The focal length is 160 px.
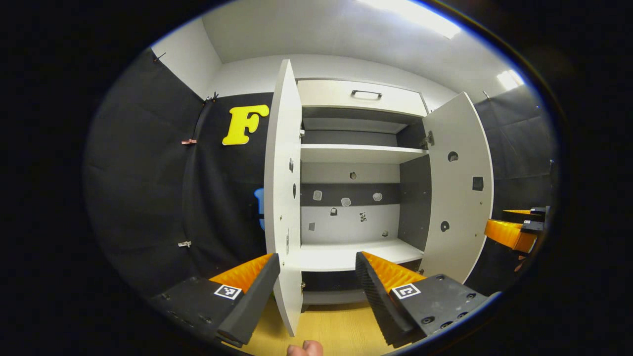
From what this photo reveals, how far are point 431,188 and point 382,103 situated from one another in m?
0.388

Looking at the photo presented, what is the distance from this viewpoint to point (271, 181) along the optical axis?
0.694 ft

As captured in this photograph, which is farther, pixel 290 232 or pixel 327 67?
pixel 327 67

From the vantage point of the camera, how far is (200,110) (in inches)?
30.54

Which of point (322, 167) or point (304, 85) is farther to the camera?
point (322, 167)

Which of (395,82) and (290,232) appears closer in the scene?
(290,232)

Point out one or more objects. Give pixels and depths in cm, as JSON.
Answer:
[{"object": "shoe cabinet", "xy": [353, 195], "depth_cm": 74.5}]

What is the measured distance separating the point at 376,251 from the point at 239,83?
4.995 feet

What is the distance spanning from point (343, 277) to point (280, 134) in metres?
0.646

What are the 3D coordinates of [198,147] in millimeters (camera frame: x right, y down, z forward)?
(-731, -239, 775)

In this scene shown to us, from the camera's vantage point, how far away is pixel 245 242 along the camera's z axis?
791mm

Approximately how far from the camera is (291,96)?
302 mm

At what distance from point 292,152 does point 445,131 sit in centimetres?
46.3

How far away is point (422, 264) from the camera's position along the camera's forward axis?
411 millimetres

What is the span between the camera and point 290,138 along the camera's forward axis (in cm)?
31.6

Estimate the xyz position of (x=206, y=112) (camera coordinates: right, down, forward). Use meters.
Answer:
(-0.746, -0.532, 0.801)

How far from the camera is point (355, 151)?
51.1 centimetres

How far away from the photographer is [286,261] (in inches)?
10.29
